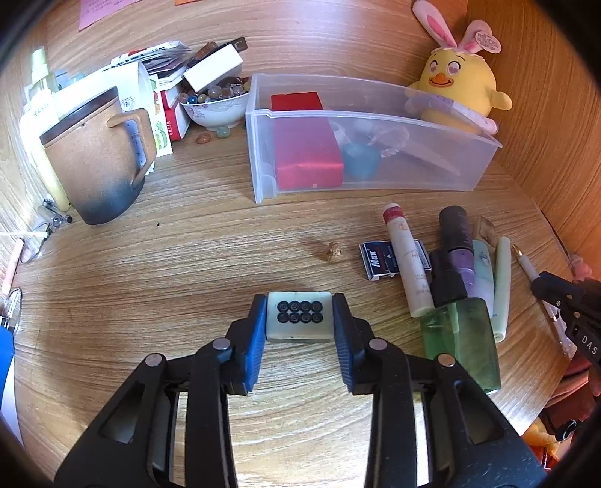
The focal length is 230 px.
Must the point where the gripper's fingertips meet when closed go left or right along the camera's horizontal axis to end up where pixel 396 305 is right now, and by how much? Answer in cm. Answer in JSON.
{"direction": "right", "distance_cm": 6.0}

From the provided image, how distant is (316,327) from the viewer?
0.343ft

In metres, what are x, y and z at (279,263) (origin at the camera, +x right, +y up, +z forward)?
(-0.014, -0.014, 0.149)

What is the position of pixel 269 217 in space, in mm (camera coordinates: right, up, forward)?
(-24, 19, 175)

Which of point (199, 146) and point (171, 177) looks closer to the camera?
point (171, 177)

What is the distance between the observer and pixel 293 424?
88mm

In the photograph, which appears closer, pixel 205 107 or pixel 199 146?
pixel 205 107

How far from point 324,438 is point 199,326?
9.2cm

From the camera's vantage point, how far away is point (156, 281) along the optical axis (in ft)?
0.442

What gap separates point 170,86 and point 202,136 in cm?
8.2

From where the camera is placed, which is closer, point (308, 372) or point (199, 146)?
point (308, 372)

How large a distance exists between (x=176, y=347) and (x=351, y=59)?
439 millimetres

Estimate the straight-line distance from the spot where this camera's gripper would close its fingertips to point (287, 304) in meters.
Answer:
0.022

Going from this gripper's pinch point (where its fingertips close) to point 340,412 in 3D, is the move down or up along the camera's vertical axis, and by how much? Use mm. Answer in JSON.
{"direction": "down", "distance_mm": 51}

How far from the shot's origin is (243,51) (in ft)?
0.826

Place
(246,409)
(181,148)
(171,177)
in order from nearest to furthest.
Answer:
(246,409) < (171,177) < (181,148)

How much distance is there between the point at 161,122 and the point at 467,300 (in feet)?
1.083

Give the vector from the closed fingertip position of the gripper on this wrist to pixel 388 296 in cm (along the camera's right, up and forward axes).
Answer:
(5.6, 0.1, 0.5)

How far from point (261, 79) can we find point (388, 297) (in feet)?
0.880

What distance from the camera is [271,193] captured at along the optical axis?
7.29 inches

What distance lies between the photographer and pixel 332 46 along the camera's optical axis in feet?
0.885

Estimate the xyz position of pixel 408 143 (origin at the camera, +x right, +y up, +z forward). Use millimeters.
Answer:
(87, 80, 159)

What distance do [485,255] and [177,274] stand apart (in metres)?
0.231

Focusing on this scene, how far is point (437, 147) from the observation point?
0.163m

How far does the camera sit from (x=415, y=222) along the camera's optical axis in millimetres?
178

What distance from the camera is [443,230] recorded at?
153mm

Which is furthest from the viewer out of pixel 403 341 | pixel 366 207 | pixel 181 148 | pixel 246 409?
pixel 181 148
